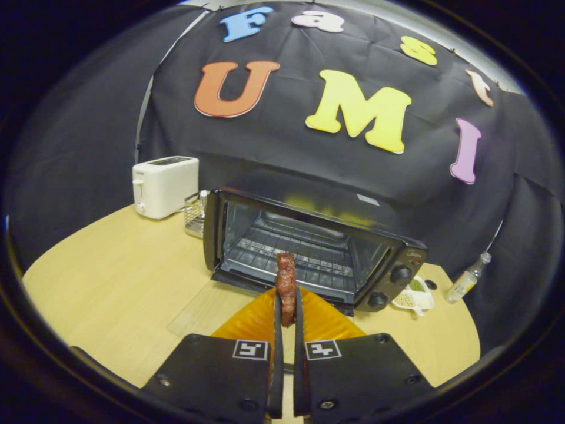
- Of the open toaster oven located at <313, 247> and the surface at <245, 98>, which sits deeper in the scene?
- The surface at <245, 98>.
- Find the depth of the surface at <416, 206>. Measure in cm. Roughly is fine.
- Around 58 centimeters.
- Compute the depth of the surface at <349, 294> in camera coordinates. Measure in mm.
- Around 295 millimeters.
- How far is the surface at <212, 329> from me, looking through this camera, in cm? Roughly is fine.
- Around 22 centimeters.
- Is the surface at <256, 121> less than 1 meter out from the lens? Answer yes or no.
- Yes.
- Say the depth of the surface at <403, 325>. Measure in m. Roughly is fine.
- Around 0.26 meters.
